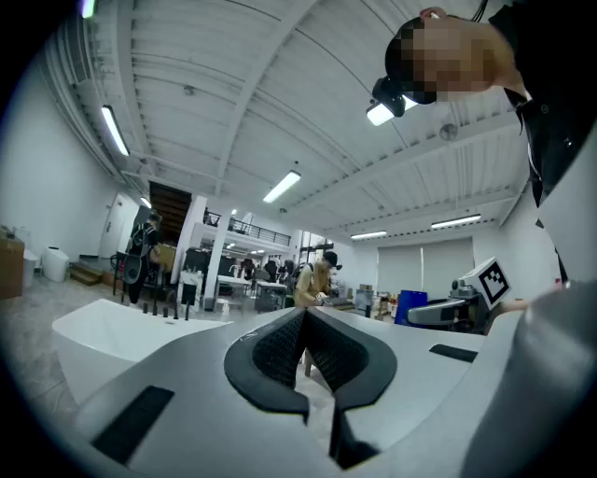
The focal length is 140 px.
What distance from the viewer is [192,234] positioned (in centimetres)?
374.4

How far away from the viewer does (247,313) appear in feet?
10.162

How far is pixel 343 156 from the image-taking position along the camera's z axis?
1858 mm

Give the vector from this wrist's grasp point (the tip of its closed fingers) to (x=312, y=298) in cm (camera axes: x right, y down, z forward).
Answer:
(13.3, 65.3, 145.9)

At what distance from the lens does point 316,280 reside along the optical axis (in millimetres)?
1712

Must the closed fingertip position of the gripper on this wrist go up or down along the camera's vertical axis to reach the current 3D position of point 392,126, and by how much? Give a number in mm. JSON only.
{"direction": "up", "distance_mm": 1363}

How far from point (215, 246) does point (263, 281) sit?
1.875 meters

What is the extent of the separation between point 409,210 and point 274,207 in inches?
139.12

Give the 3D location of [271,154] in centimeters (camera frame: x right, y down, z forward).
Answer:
(-45.6, -131.9, 200.8)

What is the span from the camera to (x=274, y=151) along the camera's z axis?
194.5 cm

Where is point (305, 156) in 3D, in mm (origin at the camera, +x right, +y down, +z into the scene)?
(71, -1255, 1983)

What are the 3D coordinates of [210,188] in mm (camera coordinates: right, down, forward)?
(-2276, -1257, 3081)

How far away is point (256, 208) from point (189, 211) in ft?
5.795

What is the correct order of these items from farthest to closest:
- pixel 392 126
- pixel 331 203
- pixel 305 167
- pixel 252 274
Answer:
pixel 252 274 > pixel 331 203 > pixel 305 167 > pixel 392 126

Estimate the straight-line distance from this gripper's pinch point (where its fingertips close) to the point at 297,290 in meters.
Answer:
1.710

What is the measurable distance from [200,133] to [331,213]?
335.2 cm

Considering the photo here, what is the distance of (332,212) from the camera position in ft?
12.212

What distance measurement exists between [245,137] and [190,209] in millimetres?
2504

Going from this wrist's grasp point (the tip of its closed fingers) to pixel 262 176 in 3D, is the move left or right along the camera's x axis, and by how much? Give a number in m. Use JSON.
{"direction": "left", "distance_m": 0.759}

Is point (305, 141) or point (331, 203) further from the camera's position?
point (331, 203)

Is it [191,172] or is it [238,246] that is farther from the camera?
[238,246]

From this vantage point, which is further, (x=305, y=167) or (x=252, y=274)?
(x=252, y=274)

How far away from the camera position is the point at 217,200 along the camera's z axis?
10.695ft

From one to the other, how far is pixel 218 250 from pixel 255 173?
6.573ft

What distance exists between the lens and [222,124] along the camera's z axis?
1.456 metres

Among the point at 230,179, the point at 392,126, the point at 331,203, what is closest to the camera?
the point at 392,126

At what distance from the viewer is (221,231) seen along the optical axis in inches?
126.94
